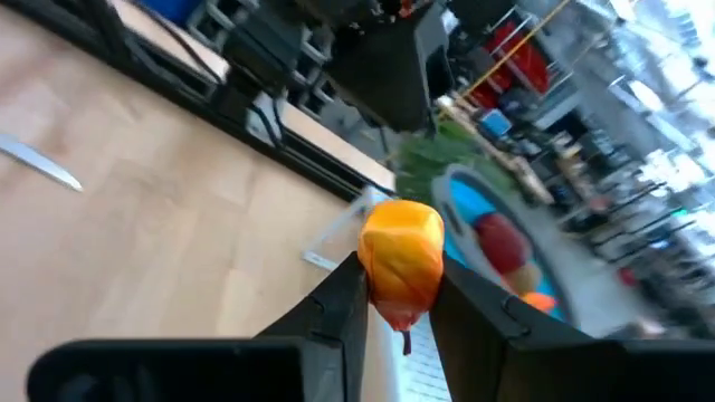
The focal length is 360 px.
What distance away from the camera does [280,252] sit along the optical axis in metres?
0.440

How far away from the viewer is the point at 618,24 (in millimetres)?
4227

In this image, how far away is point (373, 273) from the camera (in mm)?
90

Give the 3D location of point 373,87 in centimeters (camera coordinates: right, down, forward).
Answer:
(0.7, -5.3, 16.3)

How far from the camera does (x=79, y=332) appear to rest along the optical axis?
0.257 metres

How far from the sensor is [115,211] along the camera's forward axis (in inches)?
12.92

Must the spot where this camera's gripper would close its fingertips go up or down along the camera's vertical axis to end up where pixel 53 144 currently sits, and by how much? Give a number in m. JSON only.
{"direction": "up", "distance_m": 0.072}

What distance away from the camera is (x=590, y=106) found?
14.941 ft

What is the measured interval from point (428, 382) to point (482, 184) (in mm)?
225

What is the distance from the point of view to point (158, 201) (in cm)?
36.5

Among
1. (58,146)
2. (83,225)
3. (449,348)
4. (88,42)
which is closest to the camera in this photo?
(449,348)

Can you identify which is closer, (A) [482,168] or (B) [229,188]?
(B) [229,188]

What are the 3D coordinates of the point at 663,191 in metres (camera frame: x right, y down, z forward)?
(3.710, -0.144, 4.334)

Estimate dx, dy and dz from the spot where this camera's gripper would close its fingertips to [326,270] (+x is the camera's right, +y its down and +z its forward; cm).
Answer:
(-5.3, 7.1, 36.9)

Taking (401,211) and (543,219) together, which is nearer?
(401,211)

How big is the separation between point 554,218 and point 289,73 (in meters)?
5.318

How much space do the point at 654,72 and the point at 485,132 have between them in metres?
2.991

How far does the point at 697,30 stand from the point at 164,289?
224.13 inches

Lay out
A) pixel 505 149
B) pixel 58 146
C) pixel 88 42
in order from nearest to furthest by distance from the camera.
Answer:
pixel 58 146 → pixel 88 42 → pixel 505 149

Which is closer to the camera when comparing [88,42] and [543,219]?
[88,42]

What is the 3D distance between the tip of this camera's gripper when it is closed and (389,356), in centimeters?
18.5

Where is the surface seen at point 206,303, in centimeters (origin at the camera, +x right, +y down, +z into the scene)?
(-14.3, 9.4, 33.6)

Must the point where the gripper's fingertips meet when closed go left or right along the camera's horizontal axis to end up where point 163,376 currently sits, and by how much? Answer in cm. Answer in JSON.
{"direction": "left", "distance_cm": 3.0}

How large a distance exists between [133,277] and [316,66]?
1.961 m

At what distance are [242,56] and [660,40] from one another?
540.4 cm

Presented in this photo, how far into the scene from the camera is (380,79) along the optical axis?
162 millimetres

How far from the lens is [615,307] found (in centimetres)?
432.9
